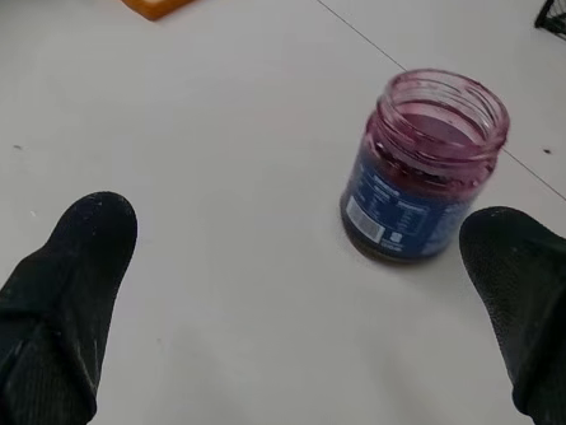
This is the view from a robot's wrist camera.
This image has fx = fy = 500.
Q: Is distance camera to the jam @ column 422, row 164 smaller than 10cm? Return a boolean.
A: false
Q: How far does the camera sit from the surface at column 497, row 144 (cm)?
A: about 19.6cm
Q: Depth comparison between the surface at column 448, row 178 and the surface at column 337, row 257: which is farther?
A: the surface at column 337, row 257
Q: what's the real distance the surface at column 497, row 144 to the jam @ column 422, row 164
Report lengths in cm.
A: about 2.9cm
